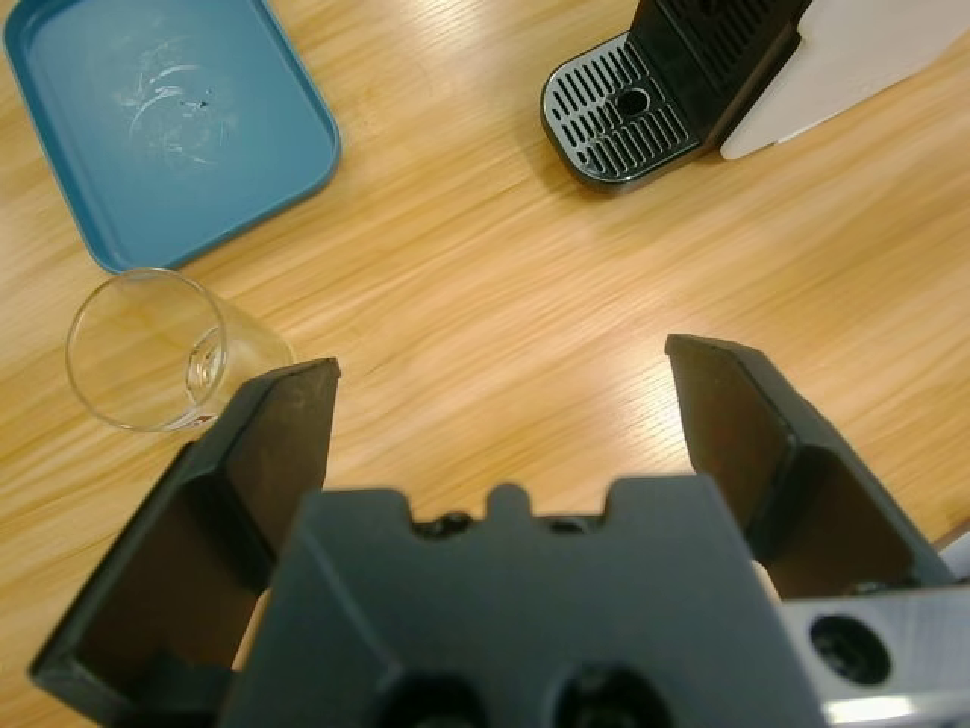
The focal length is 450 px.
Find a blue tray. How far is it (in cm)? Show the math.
Position in the image: (168, 123)
Endpoints: (47, 157), (289, 46)
Size in the image = √((289 - 47)² + (157 - 46)²) = 266 px
Real size ≈ 17.2 cm
Depth = focal length × real size / size in the image = 450 × 17.2 / 266 = 29.1 cm
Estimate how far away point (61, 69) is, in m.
0.29
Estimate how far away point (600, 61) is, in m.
0.27
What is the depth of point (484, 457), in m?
0.27
